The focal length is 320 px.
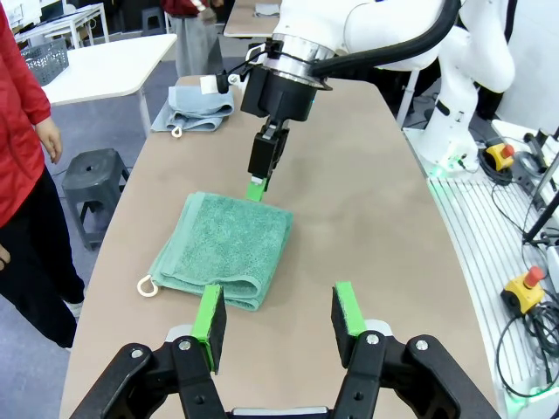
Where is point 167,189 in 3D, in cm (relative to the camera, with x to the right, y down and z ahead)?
(-20.4, -4.7, 55.7)

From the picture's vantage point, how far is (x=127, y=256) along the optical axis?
458 millimetres

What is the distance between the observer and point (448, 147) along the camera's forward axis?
801mm

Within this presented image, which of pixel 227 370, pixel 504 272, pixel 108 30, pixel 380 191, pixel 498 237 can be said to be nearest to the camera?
pixel 227 370

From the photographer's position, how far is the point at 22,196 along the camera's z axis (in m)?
0.583

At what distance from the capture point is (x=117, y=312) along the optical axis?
0.394 m

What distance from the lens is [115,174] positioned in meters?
1.327

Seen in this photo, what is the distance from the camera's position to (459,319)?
40.9 centimetres

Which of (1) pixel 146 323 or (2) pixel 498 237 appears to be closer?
(1) pixel 146 323

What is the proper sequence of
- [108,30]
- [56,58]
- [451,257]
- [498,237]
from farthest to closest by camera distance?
1. [108,30]
2. [56,58]
3. [498,237]
4. [451,257]

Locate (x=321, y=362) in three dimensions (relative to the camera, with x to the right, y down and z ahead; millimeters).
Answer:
(55, 187, 370)

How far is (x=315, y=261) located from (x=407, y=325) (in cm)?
16.7

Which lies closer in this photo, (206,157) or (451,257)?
(451,257)

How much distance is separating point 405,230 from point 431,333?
191 millimetres

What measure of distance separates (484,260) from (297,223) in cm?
50.0

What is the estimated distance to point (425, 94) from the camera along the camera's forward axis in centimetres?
284.0

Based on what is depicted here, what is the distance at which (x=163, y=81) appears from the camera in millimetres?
2733

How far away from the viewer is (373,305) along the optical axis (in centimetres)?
42.6

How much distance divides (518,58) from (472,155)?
2.297 meters

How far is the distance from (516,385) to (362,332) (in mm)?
645

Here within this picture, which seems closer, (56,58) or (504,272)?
(504,272)

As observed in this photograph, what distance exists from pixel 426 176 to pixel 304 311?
2.018ft

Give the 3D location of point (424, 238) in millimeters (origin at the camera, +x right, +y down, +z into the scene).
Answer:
(256, 41, 511)
